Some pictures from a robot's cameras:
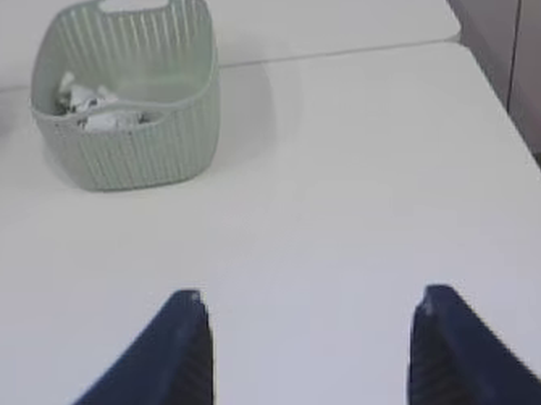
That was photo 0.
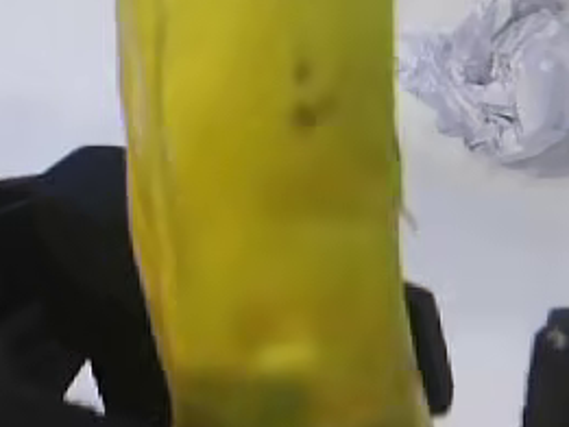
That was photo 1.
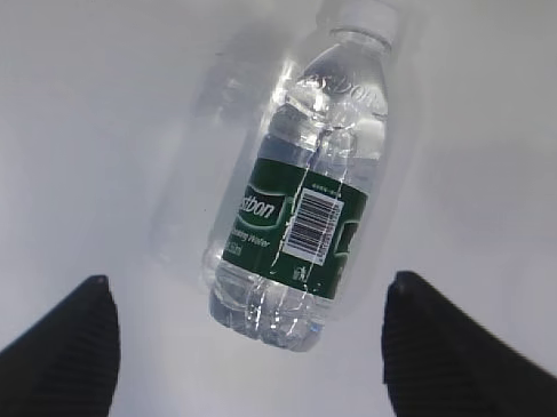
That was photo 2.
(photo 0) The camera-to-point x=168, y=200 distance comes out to 68 centimetres.
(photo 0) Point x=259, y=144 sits 73 centimetres from the camera.
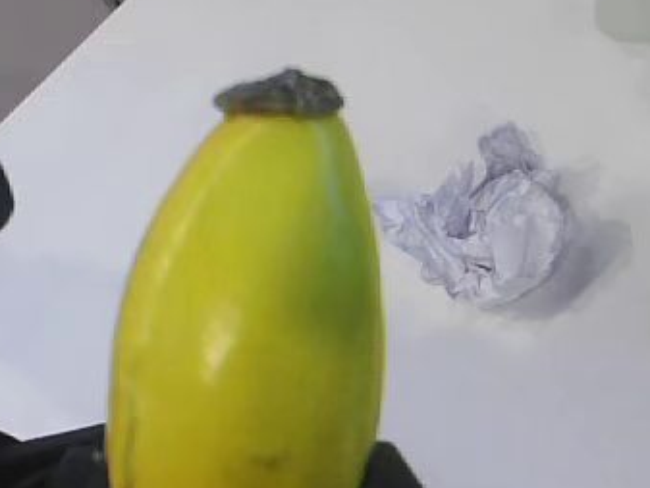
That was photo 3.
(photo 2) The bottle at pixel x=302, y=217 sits 26 centimetres from the camera.
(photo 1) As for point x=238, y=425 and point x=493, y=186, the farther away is point x=493, y=186.
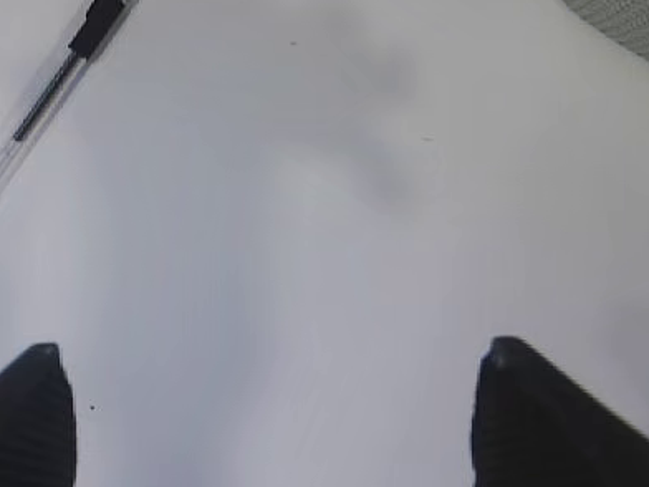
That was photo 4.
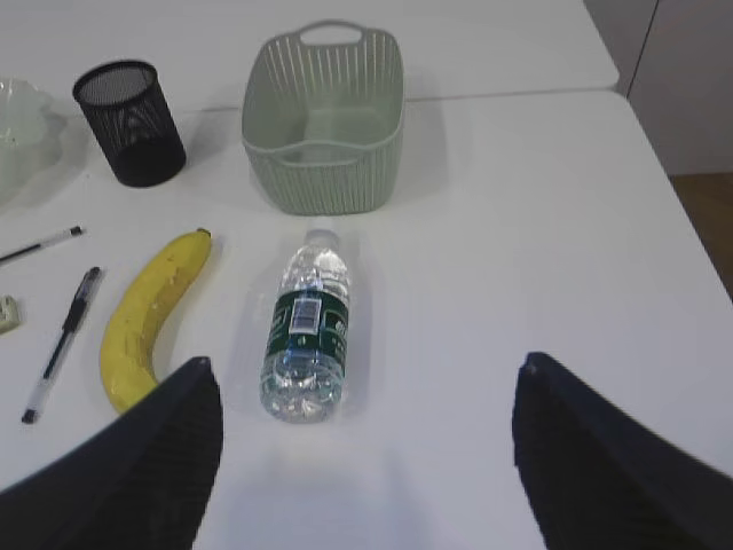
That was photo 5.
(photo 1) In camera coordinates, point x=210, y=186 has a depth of 12 centimetres.
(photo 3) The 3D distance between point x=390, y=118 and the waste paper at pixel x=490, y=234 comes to 14 centimetres.
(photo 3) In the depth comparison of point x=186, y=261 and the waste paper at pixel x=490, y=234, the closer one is point x=186, y=261.
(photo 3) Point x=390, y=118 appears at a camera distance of 55 centimetres.
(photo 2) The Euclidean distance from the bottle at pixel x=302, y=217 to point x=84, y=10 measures 16 centimetres.
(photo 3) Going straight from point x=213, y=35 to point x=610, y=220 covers 33 centimetres.
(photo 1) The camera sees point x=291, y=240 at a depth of 12 centimetres.
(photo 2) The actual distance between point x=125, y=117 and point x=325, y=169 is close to 12 centimetres.
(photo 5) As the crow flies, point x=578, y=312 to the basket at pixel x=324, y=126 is 36 centimetres.
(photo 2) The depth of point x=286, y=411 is 32 centimetres.
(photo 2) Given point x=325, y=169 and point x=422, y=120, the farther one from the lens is point x=422, y=120.
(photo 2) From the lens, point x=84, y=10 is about 29 centimetres away.
